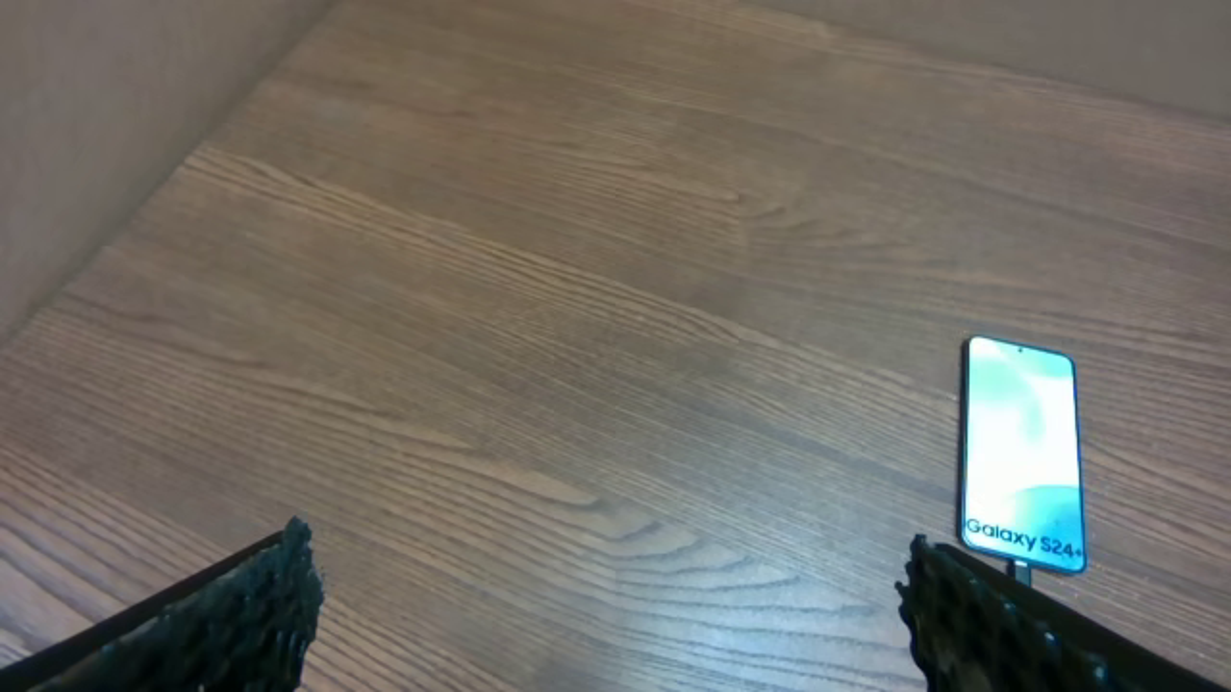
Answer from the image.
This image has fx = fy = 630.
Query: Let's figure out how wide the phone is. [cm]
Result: 7.9 centimetres
